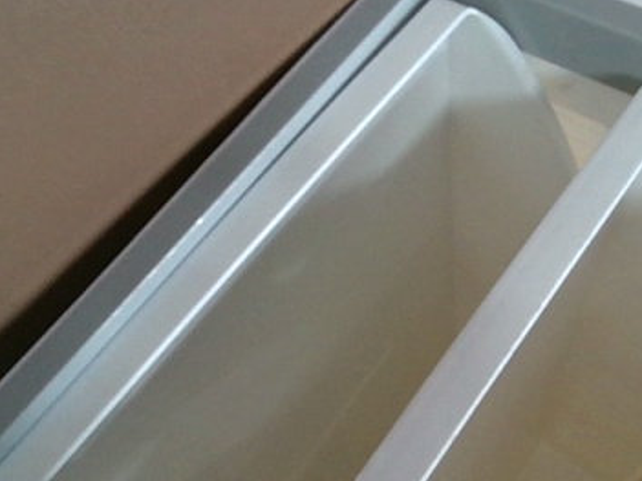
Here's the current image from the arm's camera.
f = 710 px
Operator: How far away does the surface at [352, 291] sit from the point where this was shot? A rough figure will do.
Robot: About 23 cm from the camera.
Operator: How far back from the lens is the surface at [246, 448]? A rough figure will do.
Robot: Around 22 cm.
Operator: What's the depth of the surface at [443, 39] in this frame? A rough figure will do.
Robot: It's 20 cm away.
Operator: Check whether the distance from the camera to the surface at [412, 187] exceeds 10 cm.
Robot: yes
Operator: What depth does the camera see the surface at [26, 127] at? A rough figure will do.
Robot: 15 cm or so.
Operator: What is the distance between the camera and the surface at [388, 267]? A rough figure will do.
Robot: 24 cm or so.
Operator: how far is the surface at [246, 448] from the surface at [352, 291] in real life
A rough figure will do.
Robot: Roughly 6 cm.
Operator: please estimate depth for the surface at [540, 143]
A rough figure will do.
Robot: Maybe 22 cm.
